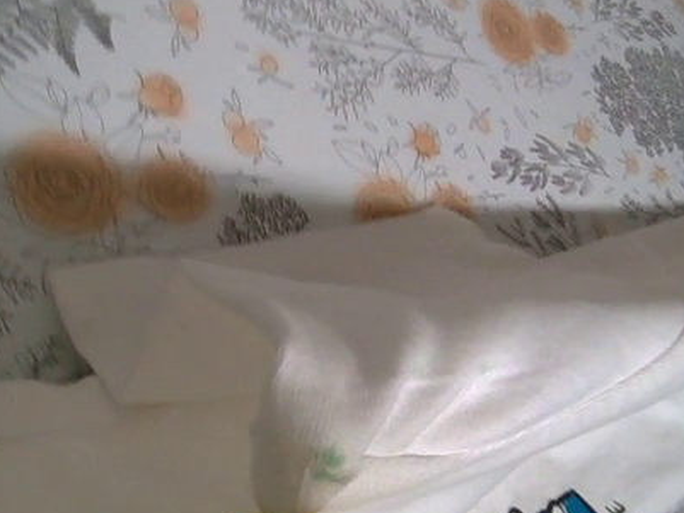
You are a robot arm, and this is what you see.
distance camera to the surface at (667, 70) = 20 inches
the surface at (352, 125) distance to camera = 13 inches
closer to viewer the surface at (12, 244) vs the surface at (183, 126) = The surface at (12, 244)
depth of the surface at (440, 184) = 13 inches
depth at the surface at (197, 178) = 10 inches
